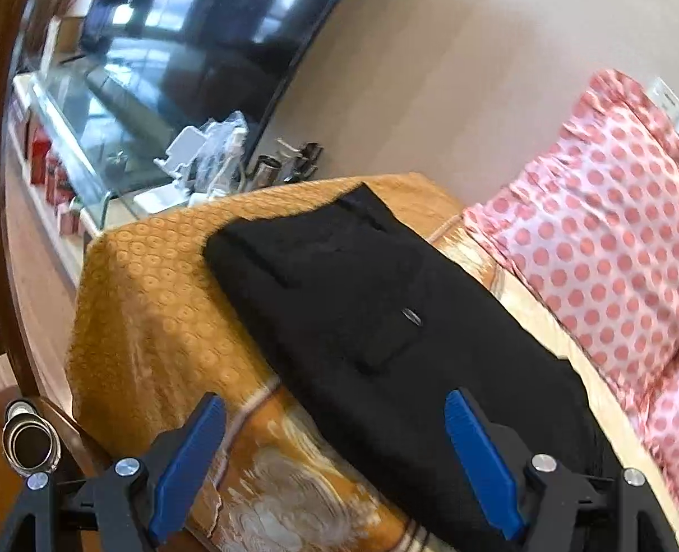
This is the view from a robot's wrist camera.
Prompt: Between the surface at [359, 128] and the surface at [226, 444], what's the distance? Report lengths in centimetres. Return JSON.
Response: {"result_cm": 69.7}

Prompt: How much distance separates the camera from the surface at [300, 21]? Report lengths in centimetres. Return JSON.
Response: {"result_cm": 50.7}

Prompt: What's the length of the vector from the dark TV at [203, 23] to the surface at [125, 248]? Report lengths in centimetres. Return JSON.
Response: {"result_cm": 73.4}

